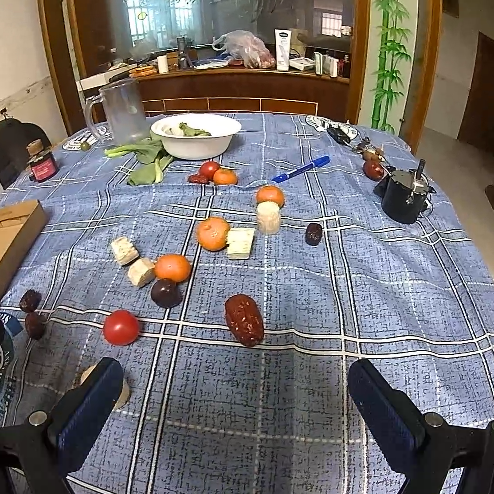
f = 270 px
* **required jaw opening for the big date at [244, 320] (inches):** 1
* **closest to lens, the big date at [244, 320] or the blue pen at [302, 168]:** big date
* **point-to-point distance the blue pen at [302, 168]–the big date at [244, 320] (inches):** 11
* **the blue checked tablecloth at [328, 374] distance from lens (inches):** 8
